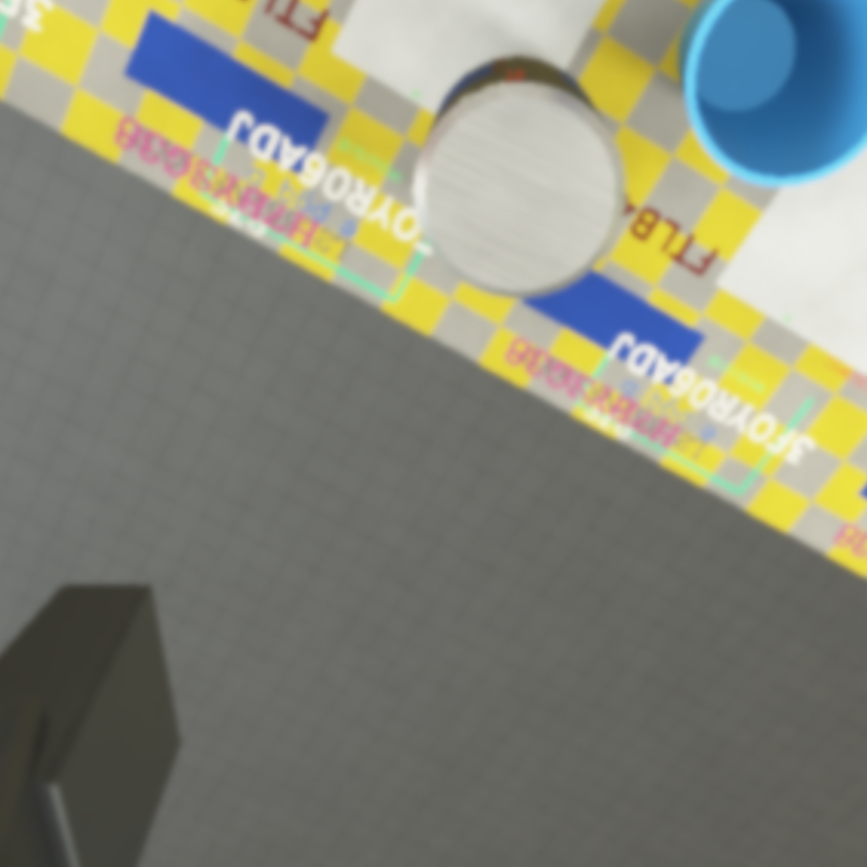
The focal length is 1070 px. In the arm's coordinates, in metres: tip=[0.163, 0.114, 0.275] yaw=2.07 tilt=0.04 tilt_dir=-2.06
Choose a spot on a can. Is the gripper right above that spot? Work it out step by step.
Can: pixel (518, 179)
Spot straight below the gripper: (518, 159)
Gap right in the image ≈ 0.001 m
Gap up in the image ≈ -0.007 m
Image right, in the arm's axes = (cos(yaw), sin(yaw)) = (cos(2.07), sin(2.07)) = (-0.479, 0.878)
Image up, in the arm's axes = (-sin(yaw), cos(yaw)) = (-0.878, -0.479)
Move = gap right × image right + gap up × image up = 0.001 × (-0.479, 0.878) + (-0.007) × (-0.878, -0.479) = (0.006, 0.004) m
Goal = tip + move = (0.163, 0.114) + (0.006, 0.004) = (0.169, 0.118) m
Distance to move = √(0.006² + 0.004²) = 0.007 m
Lined up (within 0.02 m)? 0.007 < 0.02, so yes
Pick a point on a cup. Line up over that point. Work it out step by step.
Cup: pixel (791, 69)
Spot straight below the gripper: (518, 159)
Gap right in the image ≈ 0.117 m
Gap up in the image ≈ 0.018 m
Image right, in the arm's axes = (cos(yaw), sin(yaw)) = (cos(2.07), sin(2.07)) = (-0.479, 0.878)
Image up, in the arm's axes = (-sin(yaw), cos(yaw)) = (-0.878, -0.479)
Move = gap right × image right + gap up × image up = 0.117 × (-0.479, 0.878) + 0.018 × (-0.878, -0.479) = (-0.072, 0.094) m
Goal = tip + move = (0.163, 0.114) + (-0.072, 0.094) = (0.091, 0.208) m
Distance to move = √((-0.072)² + 0.094²) = 0.118 m
Already lined up (within 0.02 m)? 0.118 ≥ 0.02, so no
